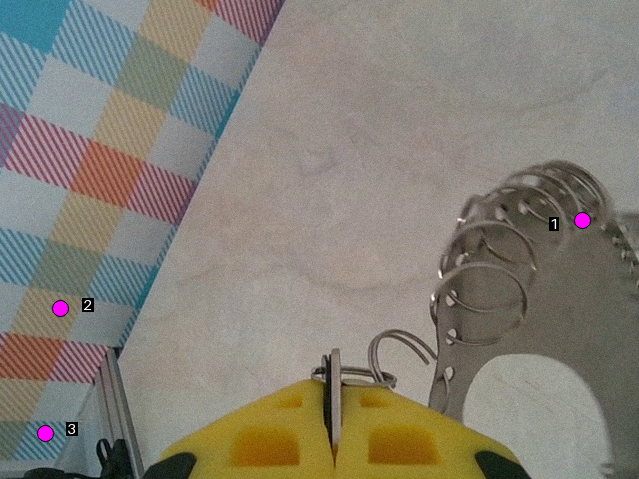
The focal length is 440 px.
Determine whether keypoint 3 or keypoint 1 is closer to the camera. keypoint 1
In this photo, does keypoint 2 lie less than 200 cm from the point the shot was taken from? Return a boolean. True
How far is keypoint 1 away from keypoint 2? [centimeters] 78.3
